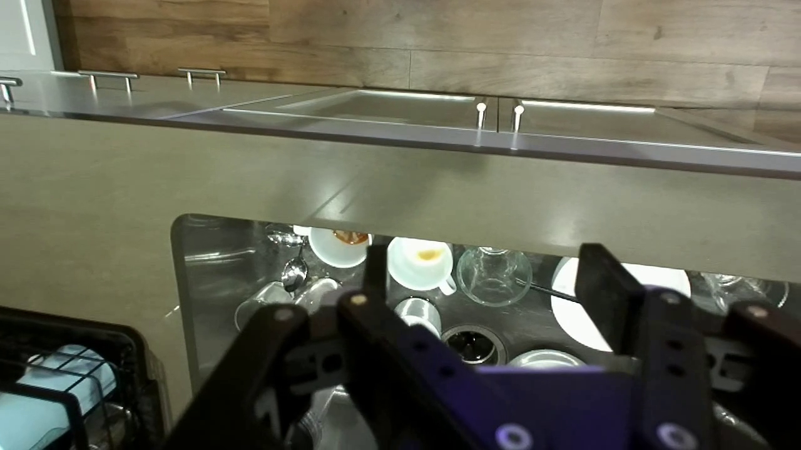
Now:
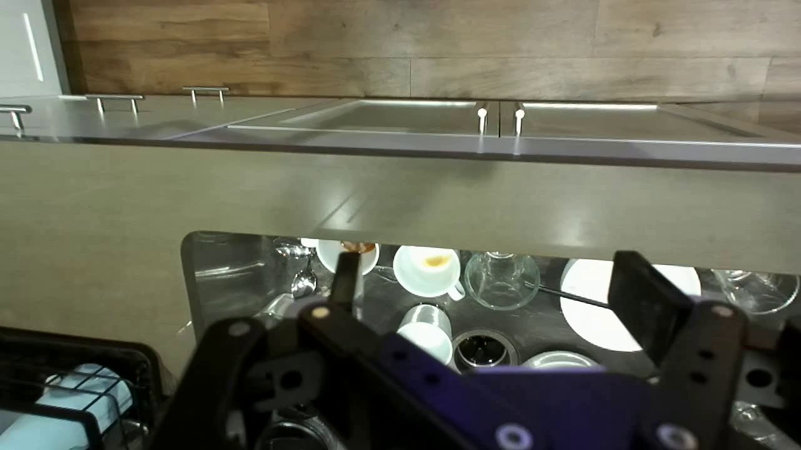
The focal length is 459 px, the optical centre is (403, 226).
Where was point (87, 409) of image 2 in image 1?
[70, 390]
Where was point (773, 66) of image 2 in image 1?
[770, 75]
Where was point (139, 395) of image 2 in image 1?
[123, 378]
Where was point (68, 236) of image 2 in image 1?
[56, 214]
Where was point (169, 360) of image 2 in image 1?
[155, 344]
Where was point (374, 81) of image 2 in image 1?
[373, 72]
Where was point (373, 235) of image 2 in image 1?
[367, 226]
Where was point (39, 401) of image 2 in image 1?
[20, 381]
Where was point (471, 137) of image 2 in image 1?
[469, 130]
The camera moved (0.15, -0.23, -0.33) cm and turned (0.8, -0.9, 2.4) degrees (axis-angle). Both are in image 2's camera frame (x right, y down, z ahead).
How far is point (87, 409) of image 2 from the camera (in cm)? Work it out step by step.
Match in image 1: (70, 390)
Lens distortion: small
Without the rotation = (70, 390) rotated by (-0.8, 0.9, -2.4) degrees = (86, 409)
Parallax in x = 86 − 87 = -1 px, too small to triangulate
Depth by eye ≈ 57.0 cm
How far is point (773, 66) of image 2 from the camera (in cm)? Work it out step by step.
Match in image 1: (770, 75)
Lens distortion: small
Without the rotation = (770, 75) rotated by (-0.8, 0.9, -2.4) degrees = (774, 65)
Parallax in x = 774 − 773 = 1 px, too small to triangulate
Depth by eye ≈ 119.5 cm
